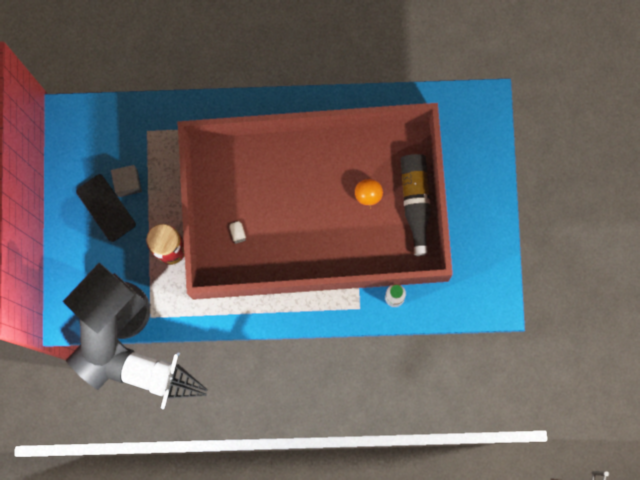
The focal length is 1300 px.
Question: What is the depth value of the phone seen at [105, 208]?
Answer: ~10.1 feet

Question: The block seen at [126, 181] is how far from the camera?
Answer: ~10.0 feet

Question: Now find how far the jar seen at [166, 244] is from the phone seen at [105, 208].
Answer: ~0.8 feet

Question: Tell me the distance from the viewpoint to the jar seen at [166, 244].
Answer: ~9.5 feet

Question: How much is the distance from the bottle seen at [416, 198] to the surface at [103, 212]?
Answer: ~2.4 feet

